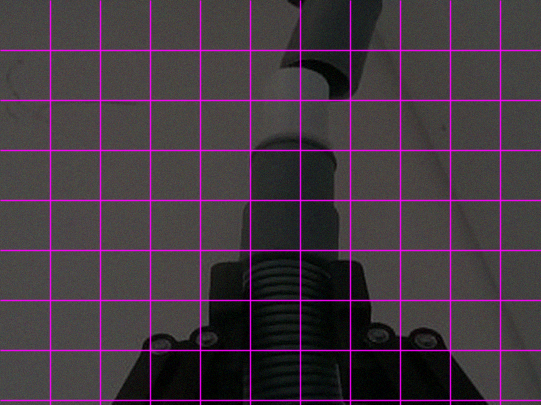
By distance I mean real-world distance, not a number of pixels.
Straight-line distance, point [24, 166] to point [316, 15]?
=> Around 0.439 metres.
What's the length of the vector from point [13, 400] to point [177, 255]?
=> Around 0.172 metres.
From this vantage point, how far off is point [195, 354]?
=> Around 0.146 metres.
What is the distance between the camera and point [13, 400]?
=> Around 0.467 metres.
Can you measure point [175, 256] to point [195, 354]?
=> Around 0.410 metres.
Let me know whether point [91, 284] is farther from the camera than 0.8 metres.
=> Nope.
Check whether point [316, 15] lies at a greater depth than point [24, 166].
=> Nope.
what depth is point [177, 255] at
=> Around 0.552 metres.
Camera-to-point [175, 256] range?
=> Around 0.551 metres.
